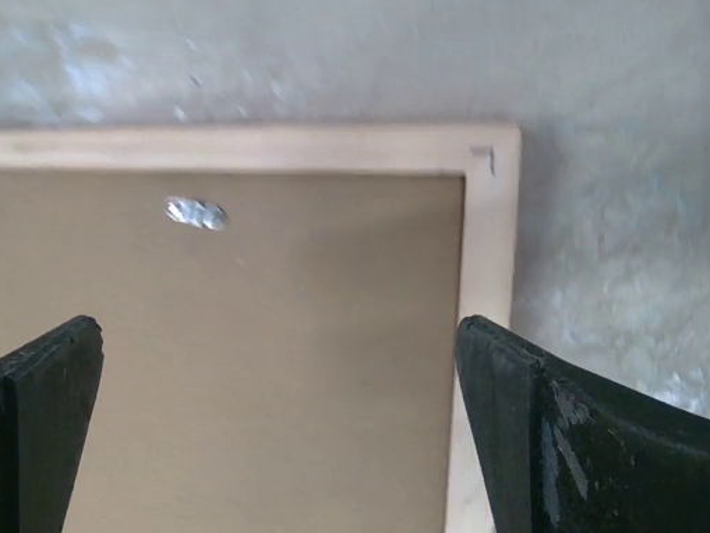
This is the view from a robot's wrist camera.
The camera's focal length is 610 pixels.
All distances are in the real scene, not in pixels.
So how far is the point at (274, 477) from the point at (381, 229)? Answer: 0.108 metres
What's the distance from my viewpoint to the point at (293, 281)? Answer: 0.225 metres
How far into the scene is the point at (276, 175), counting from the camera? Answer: 0.220 metres
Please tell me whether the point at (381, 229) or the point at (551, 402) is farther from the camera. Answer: the point at (381, 229)
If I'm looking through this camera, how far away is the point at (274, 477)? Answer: 0.238 metres
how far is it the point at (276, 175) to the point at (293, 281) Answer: 0.040 metres
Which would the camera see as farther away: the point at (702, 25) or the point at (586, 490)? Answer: the point at (702, 25)
